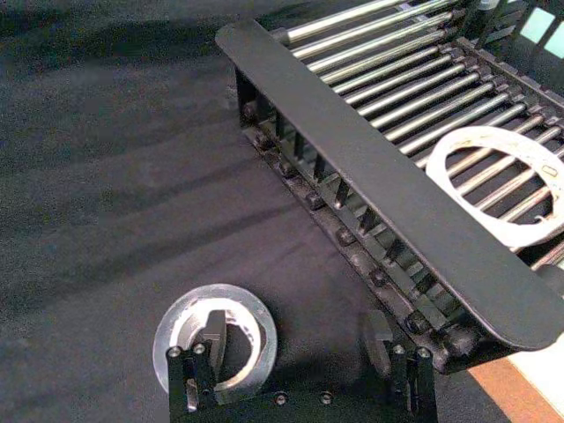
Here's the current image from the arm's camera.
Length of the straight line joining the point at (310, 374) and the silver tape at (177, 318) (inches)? 2.9 inches.
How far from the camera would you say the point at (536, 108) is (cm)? 28.4 centimetres.
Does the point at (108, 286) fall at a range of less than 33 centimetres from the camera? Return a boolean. True
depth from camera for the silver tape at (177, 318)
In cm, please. 17.2 centimetres.
